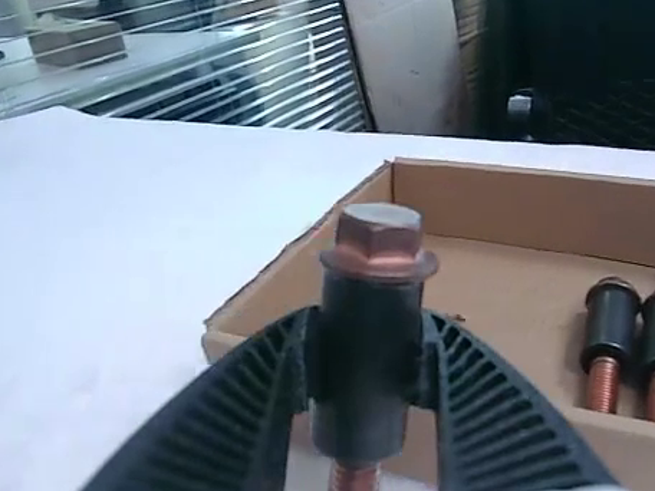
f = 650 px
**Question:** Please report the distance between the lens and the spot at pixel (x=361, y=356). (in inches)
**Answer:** 4.5

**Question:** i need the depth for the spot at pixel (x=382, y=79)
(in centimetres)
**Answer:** 91.0

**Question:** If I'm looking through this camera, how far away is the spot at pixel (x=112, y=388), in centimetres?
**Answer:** 28.0

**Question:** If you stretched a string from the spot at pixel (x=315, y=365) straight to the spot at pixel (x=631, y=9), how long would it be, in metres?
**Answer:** 0.656

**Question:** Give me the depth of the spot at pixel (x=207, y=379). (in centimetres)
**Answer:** 10.6

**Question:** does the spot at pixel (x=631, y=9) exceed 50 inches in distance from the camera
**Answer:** No.

